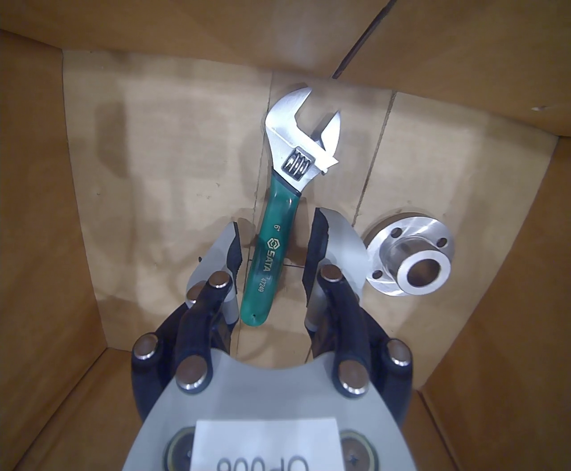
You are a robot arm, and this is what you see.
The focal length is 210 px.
Q: Report the depth value at point column 374, row 225. Report lengths in m. Tell me briefly.
A: Close to 0.135 m.
Q: i need the depth for the round metal flange located at column 408, row 259
Report lengths in m. Tell me briefly.
A: It's 0.118 m away.
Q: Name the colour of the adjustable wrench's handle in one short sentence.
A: The wrench's handle is green.
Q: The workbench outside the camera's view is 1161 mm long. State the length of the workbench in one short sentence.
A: The workbench is 1161 mm long.
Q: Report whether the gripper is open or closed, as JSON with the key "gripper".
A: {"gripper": "open"}
Q: How much greater is the camera distance to point column 142, row 229 than to point column 341, row 226, in m? Tell me briefly.
A: 0.037 m more distance.
Q: How far away from the viewer does the green-handled adjustable wrench located at column 279, row 210 sit, in m? Tell me briefly.
A: Close to 0.126 m.
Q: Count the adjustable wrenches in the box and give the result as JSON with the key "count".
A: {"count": 1}
